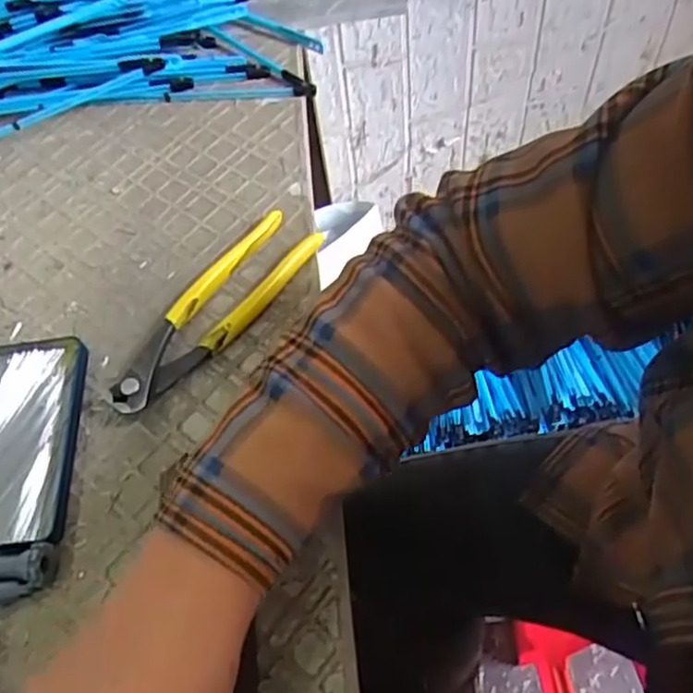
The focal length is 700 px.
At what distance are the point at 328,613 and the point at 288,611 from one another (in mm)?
19

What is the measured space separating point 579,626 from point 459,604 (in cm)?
9.5

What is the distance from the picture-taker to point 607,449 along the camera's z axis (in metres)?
0.533

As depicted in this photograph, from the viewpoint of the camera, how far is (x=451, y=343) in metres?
0.310

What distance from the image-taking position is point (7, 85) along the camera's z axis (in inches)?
21.85

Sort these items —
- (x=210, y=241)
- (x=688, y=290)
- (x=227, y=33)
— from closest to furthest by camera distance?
1. (x=688, y=290)
2. (x=210, y=241)
3. (x=227, y=33)

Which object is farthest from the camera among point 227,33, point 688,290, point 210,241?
point 227,33

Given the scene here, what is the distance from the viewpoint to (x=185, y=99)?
55.3 cm

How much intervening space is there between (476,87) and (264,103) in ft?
1.364

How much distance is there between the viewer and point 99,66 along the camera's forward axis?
55.5cm

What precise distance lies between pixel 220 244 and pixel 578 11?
55.7 centimetres

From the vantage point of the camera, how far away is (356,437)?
0.295m

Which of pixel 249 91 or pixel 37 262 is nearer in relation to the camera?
pixel 37 262

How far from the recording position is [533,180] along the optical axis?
29.2cm

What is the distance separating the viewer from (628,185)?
270 millimetres

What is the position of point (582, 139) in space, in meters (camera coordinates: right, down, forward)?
(0.094, -0.082, 0.280)

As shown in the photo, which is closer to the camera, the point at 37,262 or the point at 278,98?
the point at 37,262

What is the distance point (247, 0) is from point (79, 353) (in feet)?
1.110

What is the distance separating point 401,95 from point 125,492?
650 mm

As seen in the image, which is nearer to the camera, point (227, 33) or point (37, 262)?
point (37, 262)

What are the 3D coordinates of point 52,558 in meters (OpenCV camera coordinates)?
(-0.153, 0.110, 0.366)

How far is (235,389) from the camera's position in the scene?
1.352 ft

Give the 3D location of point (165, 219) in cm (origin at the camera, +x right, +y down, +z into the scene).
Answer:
(-12.7, -8.9, 49.2)
